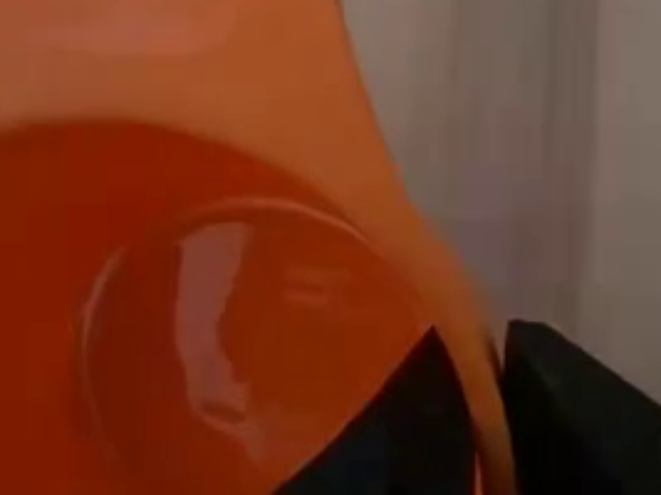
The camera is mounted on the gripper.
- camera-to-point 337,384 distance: 0.138 metres.
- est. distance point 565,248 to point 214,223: 0.062 metres.
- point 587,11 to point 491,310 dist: 0.056 metres.
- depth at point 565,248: 0.141 metres.
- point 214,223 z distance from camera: 0.136 metres.
